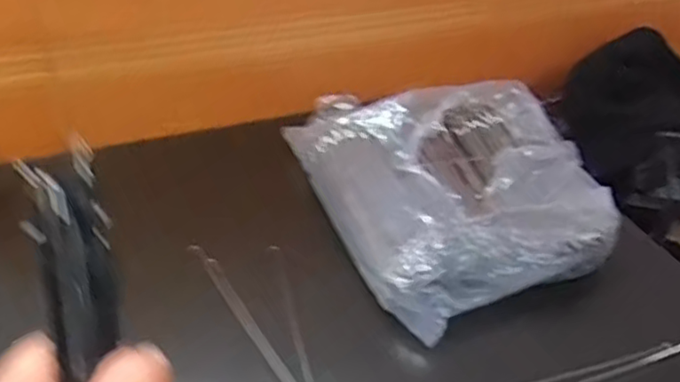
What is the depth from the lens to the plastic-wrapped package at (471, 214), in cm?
51.5
